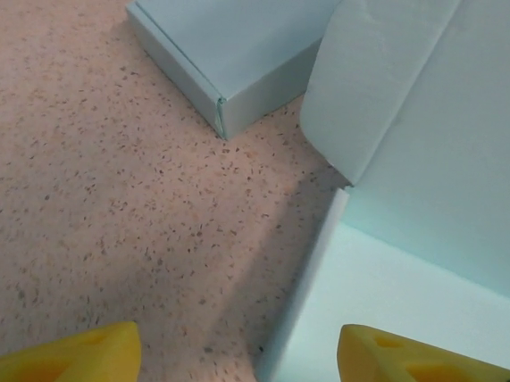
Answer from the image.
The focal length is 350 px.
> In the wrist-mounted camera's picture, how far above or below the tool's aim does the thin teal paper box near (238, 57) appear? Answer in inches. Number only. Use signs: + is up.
2.4
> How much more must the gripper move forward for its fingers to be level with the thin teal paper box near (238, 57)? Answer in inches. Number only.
6.2
